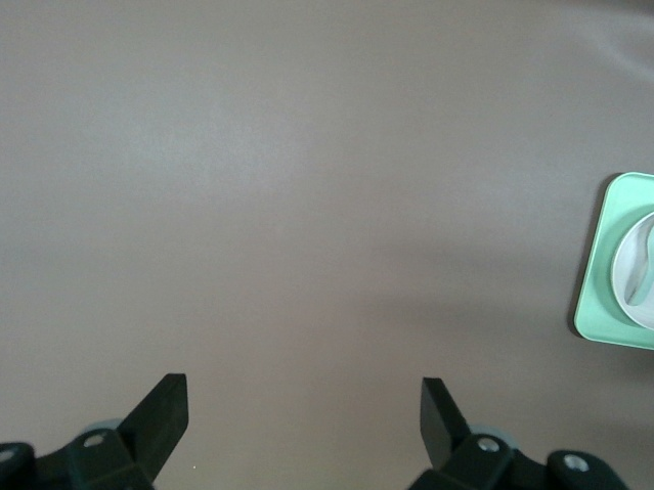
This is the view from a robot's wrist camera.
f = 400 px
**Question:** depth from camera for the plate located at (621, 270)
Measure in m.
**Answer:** 0.60 m

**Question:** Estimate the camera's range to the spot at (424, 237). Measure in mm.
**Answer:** 613 mm

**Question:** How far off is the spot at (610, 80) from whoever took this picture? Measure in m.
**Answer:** 0.58 m

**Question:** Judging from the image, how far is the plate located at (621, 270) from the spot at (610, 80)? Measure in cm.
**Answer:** 29 cm

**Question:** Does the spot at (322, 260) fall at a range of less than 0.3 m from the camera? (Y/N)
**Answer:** N

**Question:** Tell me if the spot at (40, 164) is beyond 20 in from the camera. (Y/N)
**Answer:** Y

